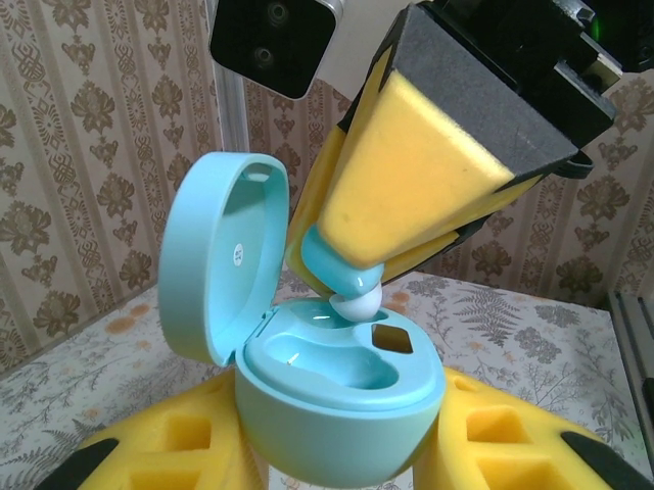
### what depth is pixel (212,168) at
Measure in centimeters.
6.2

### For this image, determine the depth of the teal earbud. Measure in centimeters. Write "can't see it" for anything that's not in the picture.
9.0

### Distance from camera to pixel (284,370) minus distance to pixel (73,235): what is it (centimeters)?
-51.8

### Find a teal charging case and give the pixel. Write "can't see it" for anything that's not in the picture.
(341,394)

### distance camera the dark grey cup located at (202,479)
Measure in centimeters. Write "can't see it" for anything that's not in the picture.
can't see it

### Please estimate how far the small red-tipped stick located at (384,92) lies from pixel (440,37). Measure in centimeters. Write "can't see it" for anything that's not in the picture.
can't see it

